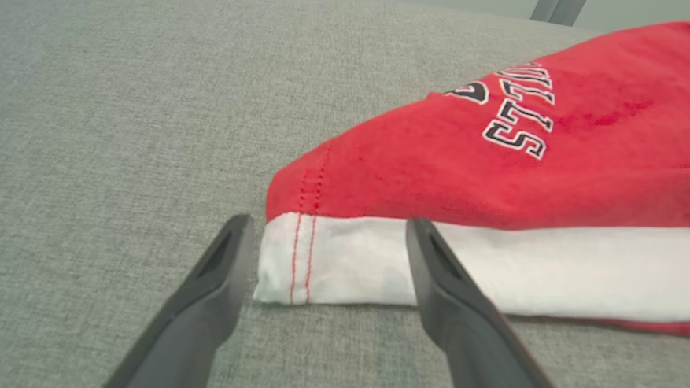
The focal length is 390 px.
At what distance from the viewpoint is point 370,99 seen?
0.198m

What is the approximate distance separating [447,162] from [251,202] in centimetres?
7.1

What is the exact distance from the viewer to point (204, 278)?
0.259 feet

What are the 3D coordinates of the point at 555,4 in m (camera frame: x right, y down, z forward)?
(0.320, -0.290, 0.613)

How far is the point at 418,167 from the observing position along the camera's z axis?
122 millimetres

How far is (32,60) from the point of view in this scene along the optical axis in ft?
0.635

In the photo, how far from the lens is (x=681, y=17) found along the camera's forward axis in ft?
2.010

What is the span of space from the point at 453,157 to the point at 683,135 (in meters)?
0.098

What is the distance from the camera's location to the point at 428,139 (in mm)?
127

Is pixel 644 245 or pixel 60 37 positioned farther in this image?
pixel 60 37

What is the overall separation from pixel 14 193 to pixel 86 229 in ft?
0.119

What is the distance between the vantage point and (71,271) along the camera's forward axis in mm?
115

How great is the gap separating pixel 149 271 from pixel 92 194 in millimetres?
43

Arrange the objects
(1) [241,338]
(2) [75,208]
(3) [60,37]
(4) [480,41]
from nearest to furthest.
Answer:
(1) [241,338], (2) [75,208], (3) [60,37], (4) [480,41]

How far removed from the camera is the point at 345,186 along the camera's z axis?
117 mm

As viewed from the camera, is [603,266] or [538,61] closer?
[603,266]

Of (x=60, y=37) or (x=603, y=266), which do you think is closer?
(x=603, y=266)

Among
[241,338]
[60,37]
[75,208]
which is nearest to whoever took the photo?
[241,338]

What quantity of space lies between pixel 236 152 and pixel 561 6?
2.136 ft

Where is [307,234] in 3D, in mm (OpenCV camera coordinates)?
(-11, 12, 114)

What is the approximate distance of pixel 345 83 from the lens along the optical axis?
20.4 centimetres

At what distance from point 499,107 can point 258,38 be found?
152 mm

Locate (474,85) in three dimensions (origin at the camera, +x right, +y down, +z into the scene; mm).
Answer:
(48, -40, 148)
